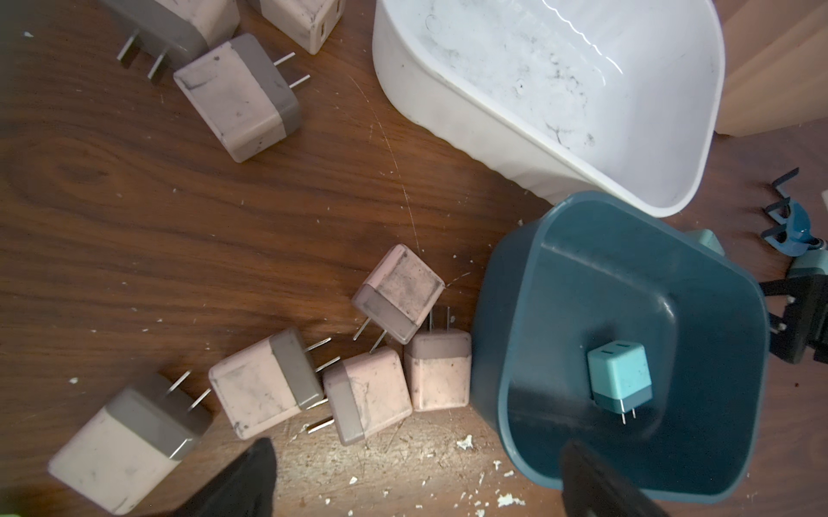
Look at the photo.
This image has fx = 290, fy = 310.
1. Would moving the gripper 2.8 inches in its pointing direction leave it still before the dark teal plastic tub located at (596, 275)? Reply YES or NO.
YES
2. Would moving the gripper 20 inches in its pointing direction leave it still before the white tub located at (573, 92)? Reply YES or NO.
NO
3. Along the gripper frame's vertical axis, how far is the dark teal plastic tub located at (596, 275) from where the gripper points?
In gripper coordinates, the vertical correction needed to align with the dark teal plastic tub located at (596, 275) is 1.1 inches down.
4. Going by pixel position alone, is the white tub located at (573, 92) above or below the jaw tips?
In the photo, the white tub located at (573, 92) is above the jaw tips.
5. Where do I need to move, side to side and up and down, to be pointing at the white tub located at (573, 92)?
The move is 5.3 inches to the right and 4.2 inches up.
